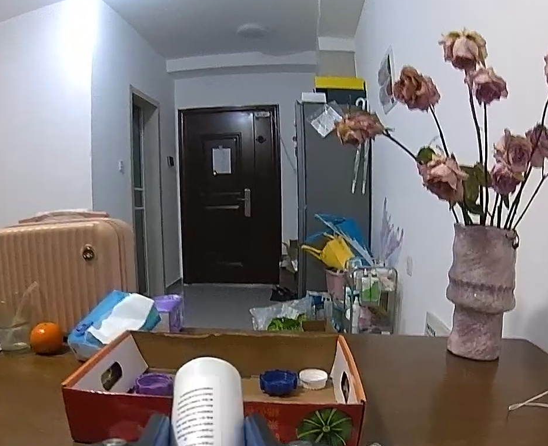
What's the distance to the spot at pixel 73,17 from the camera position?
292 cm, roughly.
The spot at pixel 87,69 is how far from the camera?
Estimated at 292 cm.
The spot at pixel 356,401: more than 19 cm from the lens or not? Return a boolean.
True
How far back from the lens is the spot at pixel 213,13?
367 cm from the camera.
Identify whichever of the spot at pixel 184,236 and the spot at pixel 59,169 lies farther from the camera.
the spot at pixel 184,236
What's the depth to the spot at pixel 427,340?
It's roughly 84 cm from the lens.
